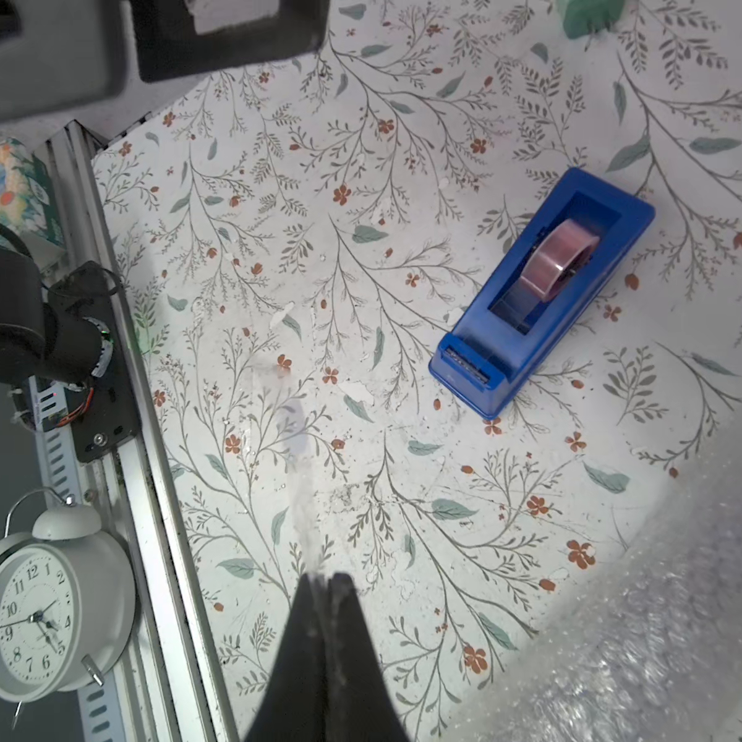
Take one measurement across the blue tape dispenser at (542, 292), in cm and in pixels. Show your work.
True span ≈ 5.7 cm
Edges: (501, 262), (576, 318)
Apparent span = √((576 - 501)² + (318 - 262)²) = 94 px
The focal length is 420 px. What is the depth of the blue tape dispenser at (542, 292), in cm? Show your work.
Depth = focal length × true span / apparent span = 420 × 5.7 / 94 = 25.5 cm
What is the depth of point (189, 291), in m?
0.423
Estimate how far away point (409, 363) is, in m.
0.340
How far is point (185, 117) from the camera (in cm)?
48.5
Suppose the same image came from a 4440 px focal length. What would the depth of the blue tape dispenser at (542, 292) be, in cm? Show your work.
Depth = focal length × true span / apparent span = 4440 × 5.7 / 94 = 269.2 cm
